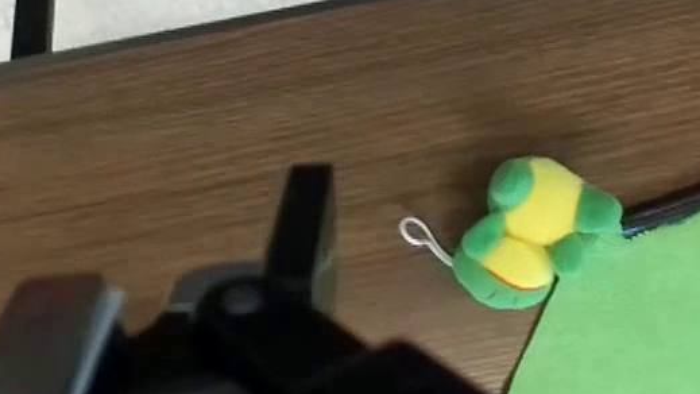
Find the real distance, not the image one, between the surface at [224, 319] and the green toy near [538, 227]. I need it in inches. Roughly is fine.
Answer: 11
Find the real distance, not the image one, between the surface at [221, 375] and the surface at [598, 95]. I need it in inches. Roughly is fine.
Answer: 12
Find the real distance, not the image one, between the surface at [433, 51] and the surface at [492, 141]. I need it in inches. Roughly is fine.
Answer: 2
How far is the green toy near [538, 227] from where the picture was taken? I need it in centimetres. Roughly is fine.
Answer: 39
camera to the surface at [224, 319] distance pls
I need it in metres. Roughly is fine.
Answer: 0.11
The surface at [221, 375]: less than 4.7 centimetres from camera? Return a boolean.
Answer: false
